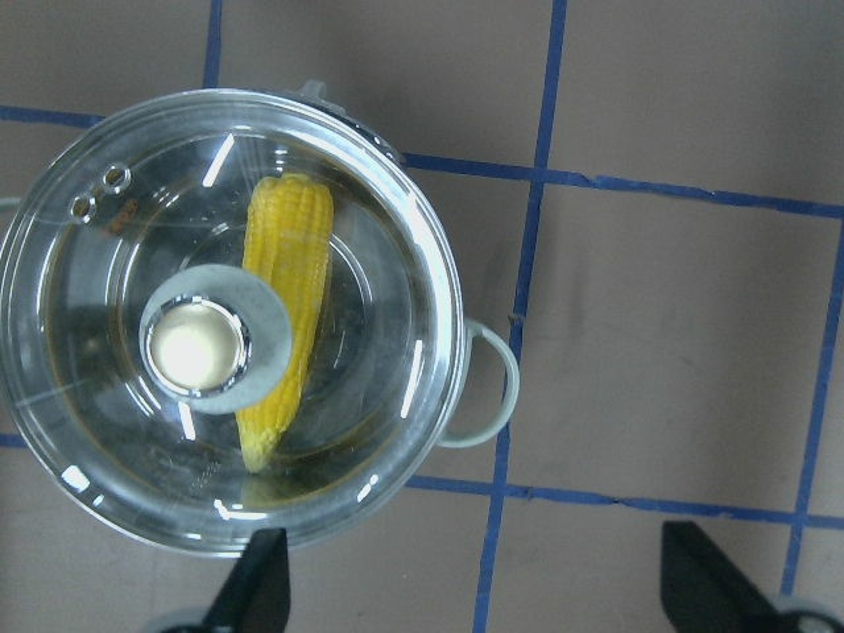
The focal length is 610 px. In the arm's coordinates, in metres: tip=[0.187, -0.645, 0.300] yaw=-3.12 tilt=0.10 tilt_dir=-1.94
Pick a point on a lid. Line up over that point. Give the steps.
Lid: at (124, 276)
Spot straight below the gripper: (438, 421)
Error right in the image ≈ -0.186 m
Error up in the image ≈ 0.085 m
Image right, in the arm's axes = (cos(yaw), sin(yaw)) = (cos(-3.12), sin(-3.12)) = (-1.000, -0.022)
Image up, in the arm's axes = (-sin(yaw), cos(yaw)) = (0.022, -1.000)
Move = error right × image right + error up × image up = -0.186 × (-1.000, -0.022) + 0.085 × (0.022, -1.000) = (0.188, -0.081) m
Target = tip + move = (0.187, -0.645) + (0.188, -0.081) = (0.375, -0.726) m
Length of the move = √(0.188² + (-0.081)²) = 0.205 m
Lined up to begin with (within 0.02 m)? 0.205 ≥ 0.02, so no
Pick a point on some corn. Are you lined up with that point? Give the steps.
Corn: at (292, 210)
Spot straight below the gripper: (438, 421)
Error right in the image ≈ -0.080 m
Error up in the image ≈ 0.120 m
Image right, in the arm's axes = (cos(yaw), sin(yaw)) = (cos(-3.12), sin(-3.12)) = (-1.000, -0.022)
Image up, in the arm's axes = (-sin(yaw), cos(yaw)) = (0.022, -1.000)
Move = error right × image right + error up × image up = -0.080 × (-1.000, -0.022) + 0.120 × (0.022, -1.000) = (0.083, -0.118) m
Target = tip + move = (0.187, -0.645) + (0.083, -0.118) = (0.270, -0.763) m
Length of the move = √(0.083² + (-0.118)²) = 0.144 m
Lined up (within 0.02 m)? 0.144 ≥ 0.02, so no
